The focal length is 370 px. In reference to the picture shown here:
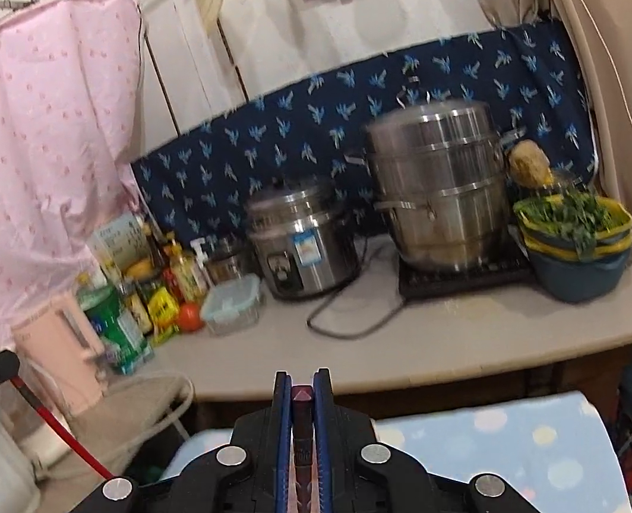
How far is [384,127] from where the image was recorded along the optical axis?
2.100ft

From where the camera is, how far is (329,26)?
967 millimetres

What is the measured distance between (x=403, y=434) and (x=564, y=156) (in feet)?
2.599

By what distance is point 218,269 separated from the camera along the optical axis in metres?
1.065

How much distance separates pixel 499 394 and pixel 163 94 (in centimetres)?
134.8

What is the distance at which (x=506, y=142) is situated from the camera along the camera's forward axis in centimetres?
84.6

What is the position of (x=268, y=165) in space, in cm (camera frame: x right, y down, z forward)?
(-13.8, -27.2, 106.6)

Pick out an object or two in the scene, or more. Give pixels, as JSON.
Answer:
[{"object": "red chopstick", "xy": [63, 434]}]

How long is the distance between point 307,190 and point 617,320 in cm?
68.6

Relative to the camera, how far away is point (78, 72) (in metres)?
0.859

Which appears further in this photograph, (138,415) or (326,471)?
(138,415)

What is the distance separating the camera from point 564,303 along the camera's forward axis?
0.557 metres

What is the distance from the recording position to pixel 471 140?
58.2cm

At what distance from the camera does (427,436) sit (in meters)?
0.444

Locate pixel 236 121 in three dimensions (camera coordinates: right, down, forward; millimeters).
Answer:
(-232, -405, 1026)

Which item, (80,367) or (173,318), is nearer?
(80,367)

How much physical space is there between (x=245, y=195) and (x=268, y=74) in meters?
0.402

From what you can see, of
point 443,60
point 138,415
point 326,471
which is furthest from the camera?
point 443,60
